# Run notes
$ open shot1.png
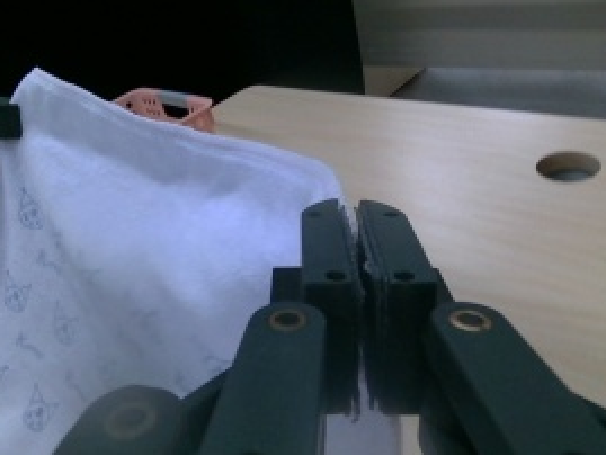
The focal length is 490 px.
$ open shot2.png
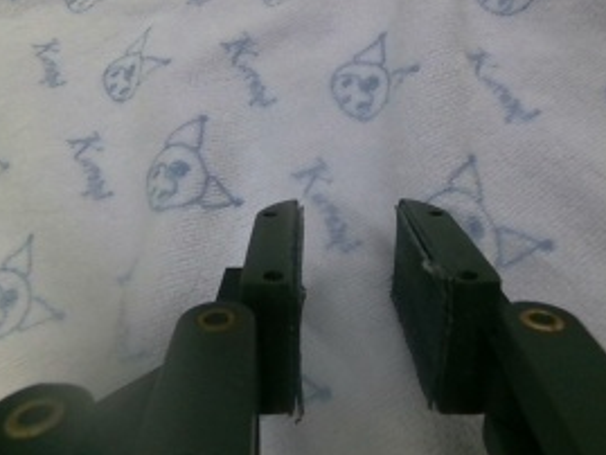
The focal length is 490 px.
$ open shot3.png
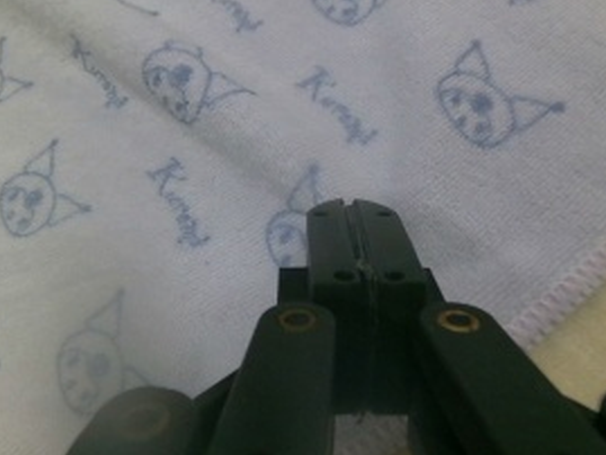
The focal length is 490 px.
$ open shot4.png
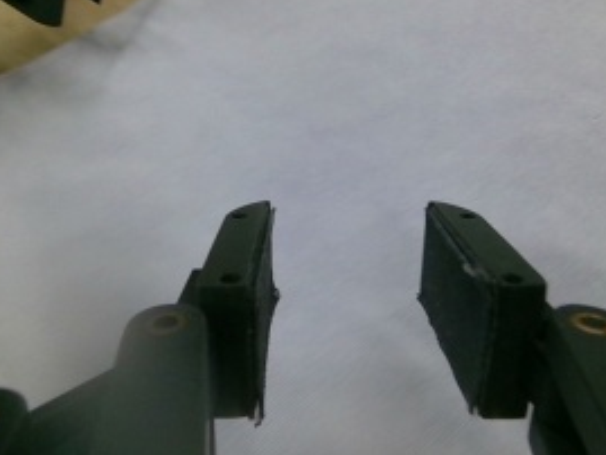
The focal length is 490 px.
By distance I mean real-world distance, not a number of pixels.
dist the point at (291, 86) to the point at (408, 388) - 16 cm
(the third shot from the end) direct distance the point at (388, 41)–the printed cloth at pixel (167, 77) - 7 cm
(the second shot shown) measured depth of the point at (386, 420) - 9 cm
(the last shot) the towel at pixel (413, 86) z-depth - 23 cm
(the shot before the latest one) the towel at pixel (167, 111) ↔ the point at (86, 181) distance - 3 cm
